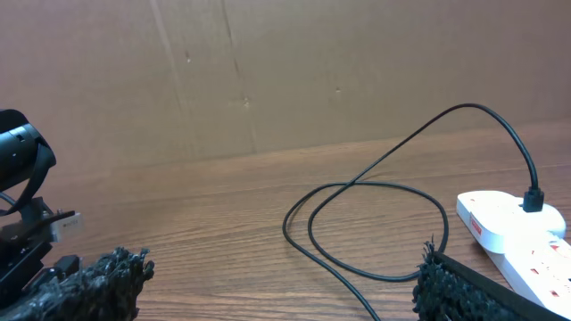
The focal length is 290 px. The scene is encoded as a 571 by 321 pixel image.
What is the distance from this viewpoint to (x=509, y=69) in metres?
0.519

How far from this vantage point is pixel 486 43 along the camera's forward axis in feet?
1.659

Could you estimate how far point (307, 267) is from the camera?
33.0 centimetres

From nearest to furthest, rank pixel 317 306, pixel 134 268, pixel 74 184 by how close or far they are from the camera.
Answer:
pixel 134 268, pixel 317 306, pixel 74 184

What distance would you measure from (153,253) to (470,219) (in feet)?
1.307

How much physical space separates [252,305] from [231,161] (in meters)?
0.370

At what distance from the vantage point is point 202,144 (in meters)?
0.656

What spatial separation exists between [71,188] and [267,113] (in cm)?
48.2

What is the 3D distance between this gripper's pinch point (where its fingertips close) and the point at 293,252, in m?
0.273

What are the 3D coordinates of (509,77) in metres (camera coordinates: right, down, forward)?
(0.415, -0.150, 0.524)

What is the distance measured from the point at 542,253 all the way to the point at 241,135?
1.692 ft

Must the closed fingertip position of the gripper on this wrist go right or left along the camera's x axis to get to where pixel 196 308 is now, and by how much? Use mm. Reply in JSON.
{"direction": "left", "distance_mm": 92}

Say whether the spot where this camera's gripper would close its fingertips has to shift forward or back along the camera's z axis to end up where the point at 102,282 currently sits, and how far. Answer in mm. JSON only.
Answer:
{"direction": "back", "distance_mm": 21}

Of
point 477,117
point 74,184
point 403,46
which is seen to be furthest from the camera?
point 74,184

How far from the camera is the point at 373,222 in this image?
37.8 cm

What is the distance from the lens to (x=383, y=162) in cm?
51.1

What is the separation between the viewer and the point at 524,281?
24.1cm

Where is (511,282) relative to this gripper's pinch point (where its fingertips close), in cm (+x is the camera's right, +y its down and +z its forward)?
(20.9, 7.7, 16.7)

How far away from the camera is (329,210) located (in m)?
0.417

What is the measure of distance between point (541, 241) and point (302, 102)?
42.6 centimetres

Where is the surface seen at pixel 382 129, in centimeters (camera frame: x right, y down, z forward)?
(20.4, -6.1, 59.4)

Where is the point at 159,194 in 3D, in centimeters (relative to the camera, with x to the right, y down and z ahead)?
(-23.7, 6.8, 55.3)

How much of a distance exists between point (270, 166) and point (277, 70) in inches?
7.42

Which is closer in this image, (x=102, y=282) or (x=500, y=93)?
(x=102, y=282)

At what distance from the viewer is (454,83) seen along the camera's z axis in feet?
1.773

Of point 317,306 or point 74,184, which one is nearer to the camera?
point 317,306

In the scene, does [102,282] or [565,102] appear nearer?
[102,282]
